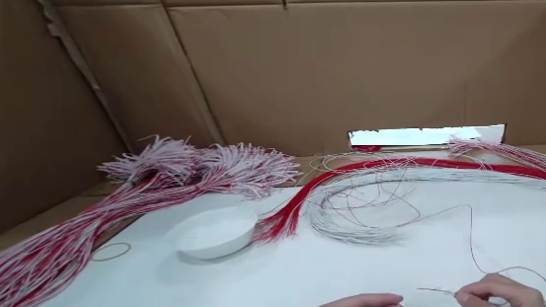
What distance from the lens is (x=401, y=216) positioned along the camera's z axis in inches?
20.00

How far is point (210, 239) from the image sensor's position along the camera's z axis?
550 millimetres

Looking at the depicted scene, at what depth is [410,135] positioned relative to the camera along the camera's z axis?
2.535ft

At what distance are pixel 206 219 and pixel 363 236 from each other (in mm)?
270

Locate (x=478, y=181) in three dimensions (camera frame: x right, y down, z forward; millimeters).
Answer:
(390, 75, 548)

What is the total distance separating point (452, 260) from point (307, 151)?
55.5cm

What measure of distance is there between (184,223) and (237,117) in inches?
14.15

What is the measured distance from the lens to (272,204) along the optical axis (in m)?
0.655

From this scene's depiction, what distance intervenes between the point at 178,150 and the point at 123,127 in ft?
0.718

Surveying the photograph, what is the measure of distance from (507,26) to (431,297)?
65.3 centimetres

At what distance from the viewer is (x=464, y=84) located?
62.3 centimetres

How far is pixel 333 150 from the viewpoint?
0.847m

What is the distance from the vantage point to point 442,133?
766 mm

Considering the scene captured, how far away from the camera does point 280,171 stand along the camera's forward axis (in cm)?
76.8

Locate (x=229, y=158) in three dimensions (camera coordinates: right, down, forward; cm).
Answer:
(-8.3, 1.5, 80.1)

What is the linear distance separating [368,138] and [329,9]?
37.9 centimetres

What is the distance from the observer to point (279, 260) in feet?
1.606

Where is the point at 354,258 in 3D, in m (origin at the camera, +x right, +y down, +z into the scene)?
(0.105, 0.198, 0.445)
